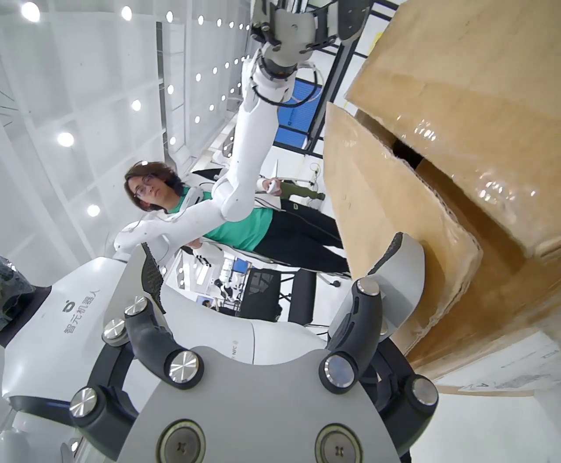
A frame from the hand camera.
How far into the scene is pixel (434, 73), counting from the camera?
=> ~12.6 cm
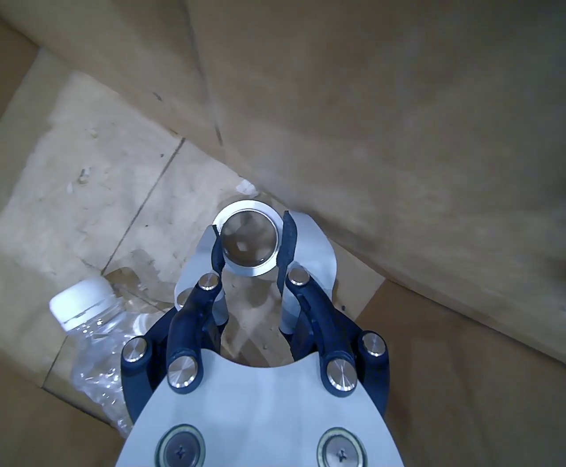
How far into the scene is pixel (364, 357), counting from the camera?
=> ~6.6 cm
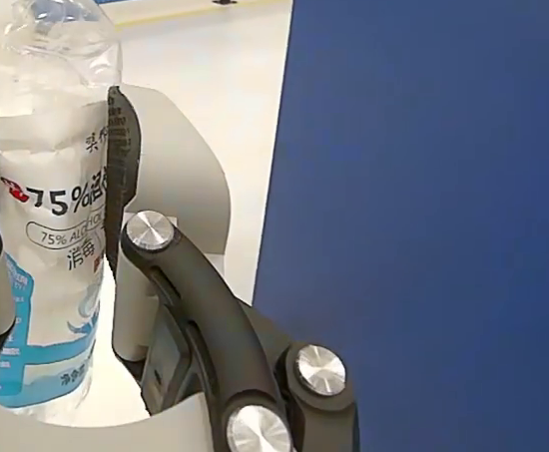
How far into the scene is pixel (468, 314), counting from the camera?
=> ~48.6 cm
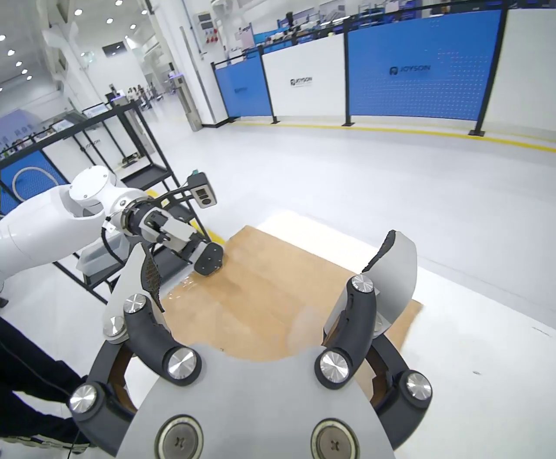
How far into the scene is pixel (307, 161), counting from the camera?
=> ~240.7 cm
